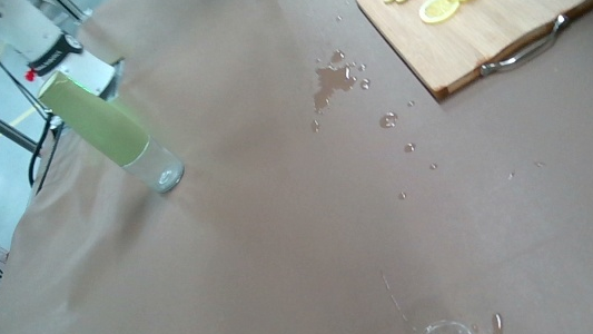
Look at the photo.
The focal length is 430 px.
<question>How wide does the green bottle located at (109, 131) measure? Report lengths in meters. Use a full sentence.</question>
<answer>The true width of the green bottle located at (109, 131) is 0.07 meters.</answer>
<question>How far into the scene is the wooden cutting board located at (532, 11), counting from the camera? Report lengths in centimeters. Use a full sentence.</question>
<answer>The wooden cutting board located at (532, 11) is at a depth of 54 centimeters.</answer>
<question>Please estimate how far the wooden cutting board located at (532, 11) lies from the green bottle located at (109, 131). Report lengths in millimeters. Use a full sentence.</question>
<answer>The straight-line distance between the wooden cutting board located at (532, 11) and the green bottle located at (109, 131) is 612 millimeters.</answer>
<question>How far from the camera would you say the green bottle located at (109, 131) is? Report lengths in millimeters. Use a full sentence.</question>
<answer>The camera sees the green bottle located at (109, 131) at a depth of 646 millimeters.</answer>
